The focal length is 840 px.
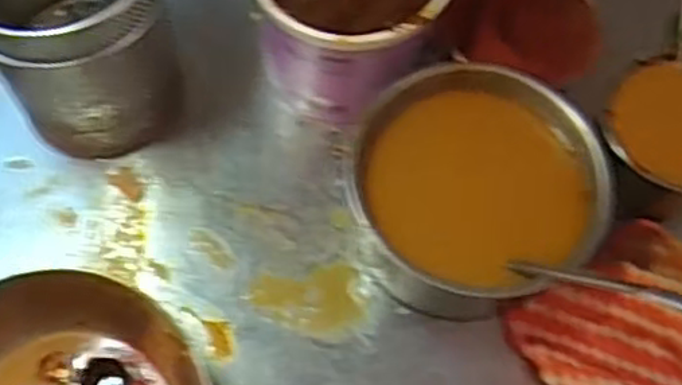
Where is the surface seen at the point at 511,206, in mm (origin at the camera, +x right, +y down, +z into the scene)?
(138, 11, 716)

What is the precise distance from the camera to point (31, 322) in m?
0.577

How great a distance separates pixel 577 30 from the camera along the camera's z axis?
687 millimetres

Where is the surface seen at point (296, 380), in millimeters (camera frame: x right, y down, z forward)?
(-34, 139, 629)

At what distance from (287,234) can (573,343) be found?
0.228m

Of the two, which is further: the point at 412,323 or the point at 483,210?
the point at 483,210

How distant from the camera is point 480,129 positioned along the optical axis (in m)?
0.718

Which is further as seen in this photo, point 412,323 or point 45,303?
point 412,323

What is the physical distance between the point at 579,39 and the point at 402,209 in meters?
0.199

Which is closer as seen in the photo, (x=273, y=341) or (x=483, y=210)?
(x=273, y=341)

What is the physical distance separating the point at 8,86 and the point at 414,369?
399mm

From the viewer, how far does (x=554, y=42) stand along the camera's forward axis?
69.7 cm

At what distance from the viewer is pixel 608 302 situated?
63.6cm

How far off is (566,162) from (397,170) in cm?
14.1

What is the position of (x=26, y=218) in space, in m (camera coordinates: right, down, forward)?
(-0.259, 0.022, 0.668)

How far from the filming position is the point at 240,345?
0.646 meters

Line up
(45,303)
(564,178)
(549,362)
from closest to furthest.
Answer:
(45,303), (549,362), (564,178)

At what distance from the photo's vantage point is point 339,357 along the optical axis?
2.099ft

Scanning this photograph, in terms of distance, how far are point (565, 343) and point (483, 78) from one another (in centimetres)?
20.3

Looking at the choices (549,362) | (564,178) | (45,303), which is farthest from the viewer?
(564,178)

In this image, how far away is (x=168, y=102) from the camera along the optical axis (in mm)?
732

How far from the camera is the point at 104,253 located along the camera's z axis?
658 mm

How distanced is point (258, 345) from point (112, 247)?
142 millimetres
